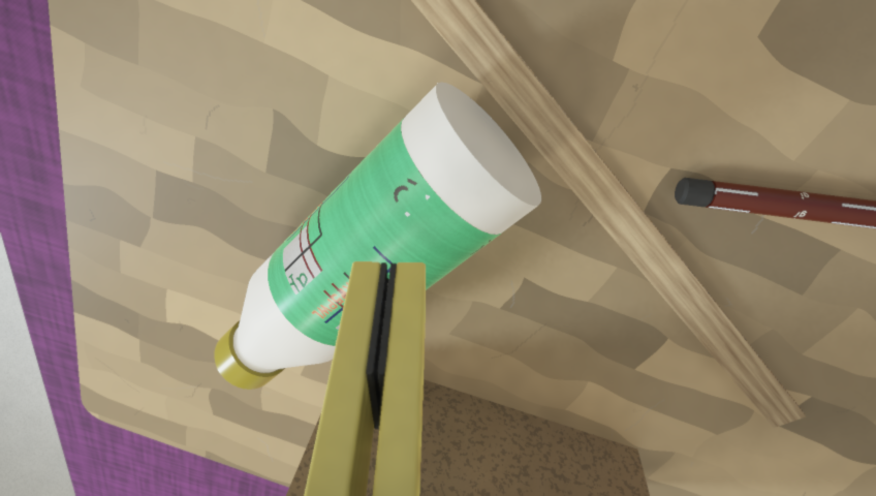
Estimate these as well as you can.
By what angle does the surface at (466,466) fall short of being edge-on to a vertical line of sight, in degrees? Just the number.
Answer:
0
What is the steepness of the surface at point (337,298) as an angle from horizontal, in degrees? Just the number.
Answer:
1
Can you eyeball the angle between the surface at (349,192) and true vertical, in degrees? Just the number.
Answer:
29
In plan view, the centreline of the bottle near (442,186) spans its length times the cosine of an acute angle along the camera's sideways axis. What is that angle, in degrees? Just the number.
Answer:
45
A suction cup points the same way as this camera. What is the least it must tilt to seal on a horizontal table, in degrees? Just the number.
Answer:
33
